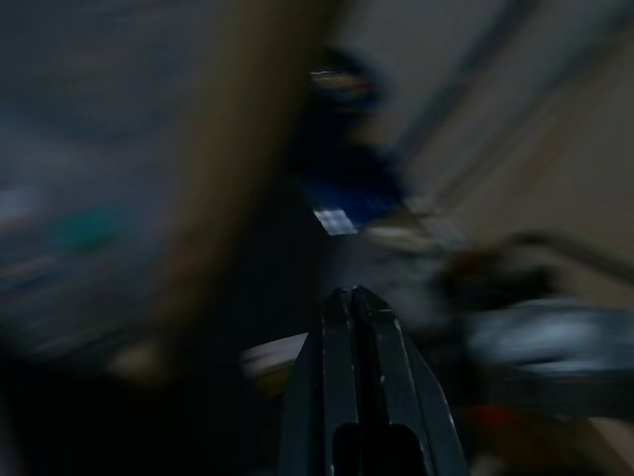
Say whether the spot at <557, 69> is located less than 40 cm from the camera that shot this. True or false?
False.
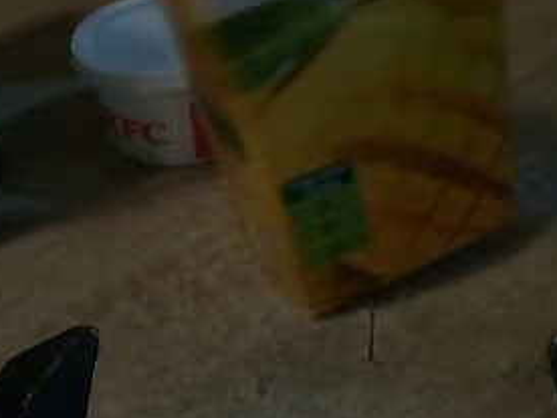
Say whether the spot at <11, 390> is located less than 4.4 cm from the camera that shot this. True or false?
False.
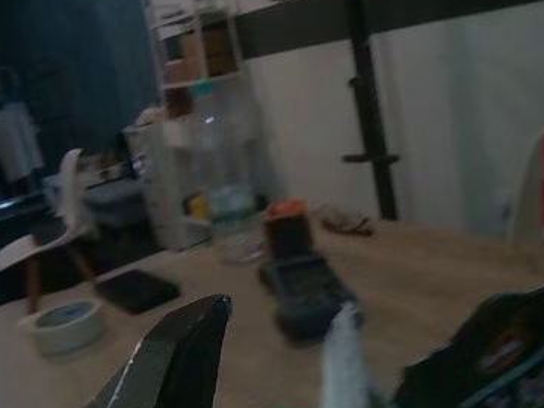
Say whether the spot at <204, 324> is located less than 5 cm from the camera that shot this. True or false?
False.
